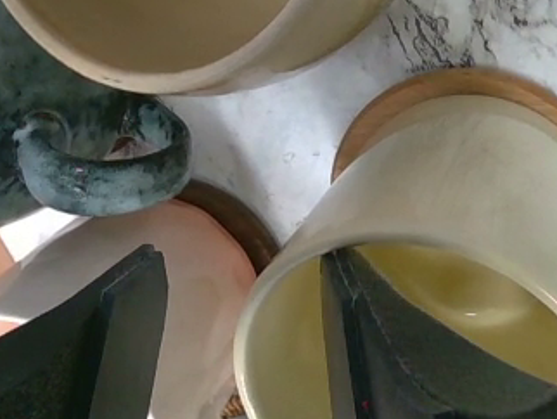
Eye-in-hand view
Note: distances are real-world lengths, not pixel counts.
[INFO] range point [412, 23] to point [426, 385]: 0.158 meters
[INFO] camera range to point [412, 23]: 0.210 meters
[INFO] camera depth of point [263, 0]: 0.188 meters
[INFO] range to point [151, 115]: 0.216 meters
